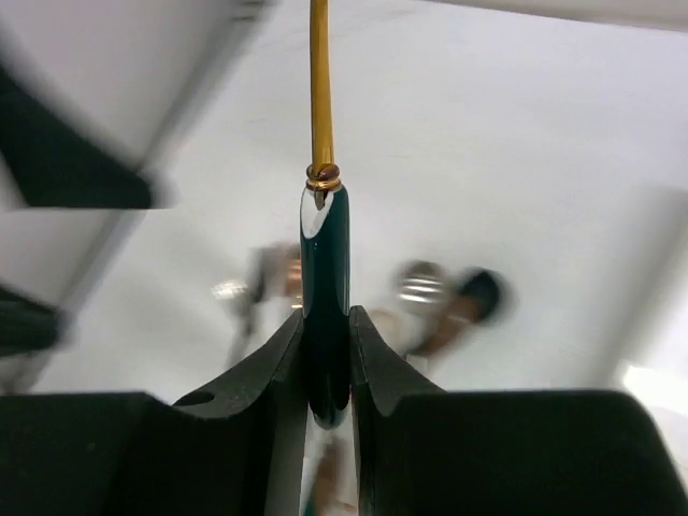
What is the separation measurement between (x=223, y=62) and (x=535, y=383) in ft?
1.996

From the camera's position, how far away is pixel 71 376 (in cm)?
54.7

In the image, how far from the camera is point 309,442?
38.9 centimetres

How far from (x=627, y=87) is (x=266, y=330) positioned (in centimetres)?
41.1

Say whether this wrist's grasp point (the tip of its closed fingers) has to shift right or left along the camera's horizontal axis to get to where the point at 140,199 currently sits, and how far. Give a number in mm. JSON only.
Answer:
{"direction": "left", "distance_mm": 100}

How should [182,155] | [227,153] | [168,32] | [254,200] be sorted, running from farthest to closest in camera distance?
[168,32]
[182,155]
[227,153]
[254,200]

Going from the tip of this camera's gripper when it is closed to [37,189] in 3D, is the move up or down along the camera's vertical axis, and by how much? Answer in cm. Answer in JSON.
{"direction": "up", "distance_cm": 5.4}

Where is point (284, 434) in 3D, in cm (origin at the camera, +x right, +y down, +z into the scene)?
(-1.1, 3.2, 7.8)

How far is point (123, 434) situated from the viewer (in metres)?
0.032

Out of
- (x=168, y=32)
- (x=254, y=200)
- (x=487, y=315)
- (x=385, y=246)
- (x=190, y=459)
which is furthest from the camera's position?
(x=168, y=32)

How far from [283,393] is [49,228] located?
720mm

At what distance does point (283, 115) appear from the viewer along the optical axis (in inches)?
21.00

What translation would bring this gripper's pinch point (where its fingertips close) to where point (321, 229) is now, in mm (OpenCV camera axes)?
(-1, -27, -39)

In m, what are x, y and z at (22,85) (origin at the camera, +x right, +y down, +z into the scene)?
(-0.147, -0.080, 0.190)

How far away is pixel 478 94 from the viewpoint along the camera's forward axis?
430mm

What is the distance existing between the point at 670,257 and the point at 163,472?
1.273ft

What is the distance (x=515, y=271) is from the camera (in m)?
0.364

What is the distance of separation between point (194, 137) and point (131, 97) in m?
0.170

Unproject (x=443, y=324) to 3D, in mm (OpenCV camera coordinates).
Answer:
(79, 51, 344)

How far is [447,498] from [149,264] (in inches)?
22.93

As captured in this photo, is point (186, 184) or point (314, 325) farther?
point (186, 184)

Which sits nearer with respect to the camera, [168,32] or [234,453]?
[234,453]

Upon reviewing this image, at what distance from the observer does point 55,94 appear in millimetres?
581

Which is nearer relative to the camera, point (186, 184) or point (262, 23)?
point (186, 184)

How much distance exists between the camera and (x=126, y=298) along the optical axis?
1.801 feet

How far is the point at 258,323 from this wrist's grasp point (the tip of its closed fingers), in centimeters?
32.2

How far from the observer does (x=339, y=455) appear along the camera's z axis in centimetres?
37.2
